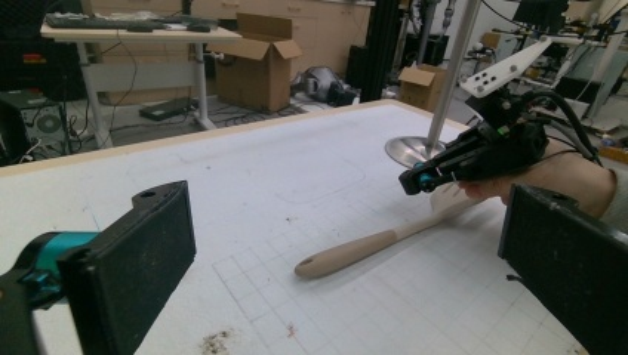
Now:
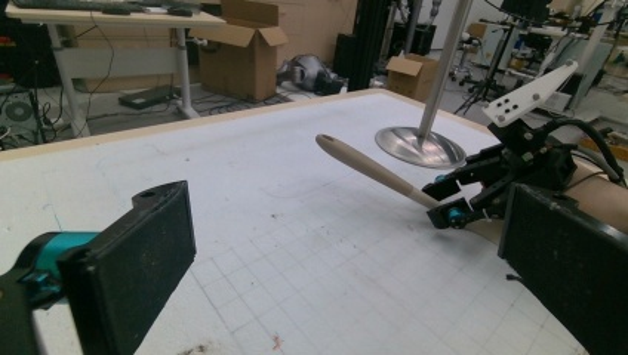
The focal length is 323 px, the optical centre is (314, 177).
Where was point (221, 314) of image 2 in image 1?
[241, 305]
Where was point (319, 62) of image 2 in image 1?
[332, 74]
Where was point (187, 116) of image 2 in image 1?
[204, 126]
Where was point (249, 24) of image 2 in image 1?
[263, 38]
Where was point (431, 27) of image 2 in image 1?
[444, 37]
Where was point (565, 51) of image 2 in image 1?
[581, 59]
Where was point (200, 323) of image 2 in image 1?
[223, 312]
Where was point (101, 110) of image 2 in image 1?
[123, 121]
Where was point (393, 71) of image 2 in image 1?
[405, 82]
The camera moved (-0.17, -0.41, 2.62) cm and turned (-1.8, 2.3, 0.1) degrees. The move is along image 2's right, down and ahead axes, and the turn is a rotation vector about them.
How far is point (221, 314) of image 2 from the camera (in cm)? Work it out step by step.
In image 1: (241, 305)
Lens distortion: small
Corrected for the turn = (241, 305) rotated by (1.8, -2.3, -0.1) degrees = (228, 295)
Parallax in y = 295 - 314 = -19 px
Pixels from centre = 295 - 177 = 118 px
Depth = (focal length * move down - pixels from centre * move ahead) / parallax = (323 * (-0.41) - 118 * 2.62) / (-19) = (-132.43 - 309.16) / (-19) = -441.59 / (-19) = 23.2 cm
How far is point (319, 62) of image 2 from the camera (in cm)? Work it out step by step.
In image 1: (332, 74)
Lens distortion: small
Corrected for the turn = (332, 74) rotated by (1.8, -2.3, -0.1) degrees = (319, 63)
Parallax in y = 63 - 62 = 1 px, too small to triangulate
Depth by eye ≈ 258.5 cm
